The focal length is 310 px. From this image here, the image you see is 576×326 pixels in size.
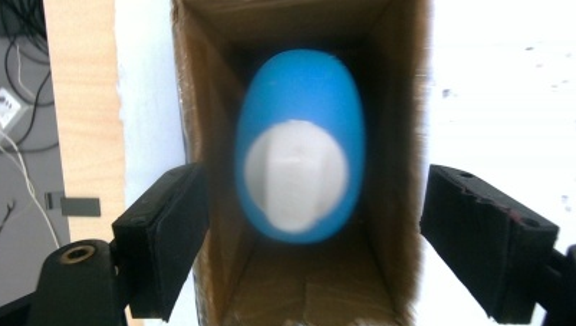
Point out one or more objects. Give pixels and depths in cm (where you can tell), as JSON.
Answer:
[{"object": "bottle", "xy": [302, 102], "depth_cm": 11.8}, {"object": "box", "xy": [216, 204]}]

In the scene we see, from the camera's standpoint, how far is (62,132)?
0.327 m

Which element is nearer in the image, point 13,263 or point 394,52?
point 394,52

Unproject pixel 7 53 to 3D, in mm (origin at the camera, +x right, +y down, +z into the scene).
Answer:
(-909, -354, 990)

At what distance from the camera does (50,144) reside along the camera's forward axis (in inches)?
40.23

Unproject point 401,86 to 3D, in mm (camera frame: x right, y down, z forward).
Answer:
(49, -33, 135)

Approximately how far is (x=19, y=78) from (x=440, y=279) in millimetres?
1301

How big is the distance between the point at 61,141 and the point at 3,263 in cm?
114.8

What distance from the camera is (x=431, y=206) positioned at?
0.094 metres

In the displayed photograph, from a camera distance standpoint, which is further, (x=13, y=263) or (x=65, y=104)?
(x=13, y=263)

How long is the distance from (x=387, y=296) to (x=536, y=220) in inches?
4.06

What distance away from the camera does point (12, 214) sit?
1.065 meters

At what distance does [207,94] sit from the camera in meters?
0.147

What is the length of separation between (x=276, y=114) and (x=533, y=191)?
0.933ft

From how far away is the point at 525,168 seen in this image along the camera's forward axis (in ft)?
0.921

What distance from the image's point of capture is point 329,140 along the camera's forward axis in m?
0.111

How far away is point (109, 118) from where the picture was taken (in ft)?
1.045

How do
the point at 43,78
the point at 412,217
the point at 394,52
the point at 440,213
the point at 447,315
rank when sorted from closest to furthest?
1. the point at 440,213
2. the point at 412,217
3. the point at 394,52
4. the point at 447,315
5. the point at 43,78
